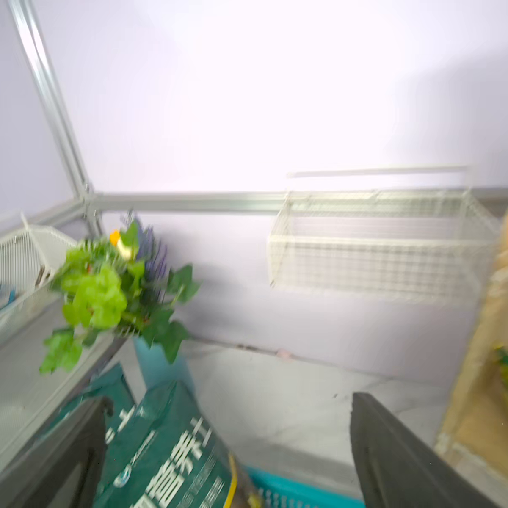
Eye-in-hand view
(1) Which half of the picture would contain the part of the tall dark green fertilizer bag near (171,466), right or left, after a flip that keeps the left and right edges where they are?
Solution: Left.
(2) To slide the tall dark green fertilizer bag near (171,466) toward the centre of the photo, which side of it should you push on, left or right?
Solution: Left.
